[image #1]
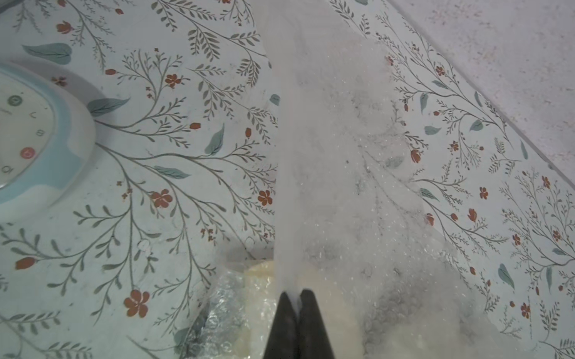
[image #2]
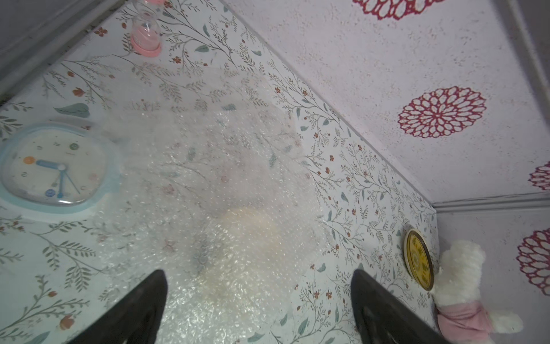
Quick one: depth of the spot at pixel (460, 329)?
528 mm

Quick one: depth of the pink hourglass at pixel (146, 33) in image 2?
310 mm

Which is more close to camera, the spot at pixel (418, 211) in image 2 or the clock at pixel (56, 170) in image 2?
the clock at pixel (56, 170) in image 2

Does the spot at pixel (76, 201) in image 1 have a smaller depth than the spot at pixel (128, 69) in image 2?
yes

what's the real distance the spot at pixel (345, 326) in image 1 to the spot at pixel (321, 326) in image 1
178 mm

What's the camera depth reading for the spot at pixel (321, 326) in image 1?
79 mm

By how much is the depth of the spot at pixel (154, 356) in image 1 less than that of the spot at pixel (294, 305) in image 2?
138 mm

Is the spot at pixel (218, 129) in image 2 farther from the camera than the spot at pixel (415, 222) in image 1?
yes

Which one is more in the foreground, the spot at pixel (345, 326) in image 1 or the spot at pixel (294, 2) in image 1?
the spot at pixel (345, 326) in image 1

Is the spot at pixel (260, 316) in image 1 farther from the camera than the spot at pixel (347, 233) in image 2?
no

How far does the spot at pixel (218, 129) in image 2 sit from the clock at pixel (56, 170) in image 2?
209 mm

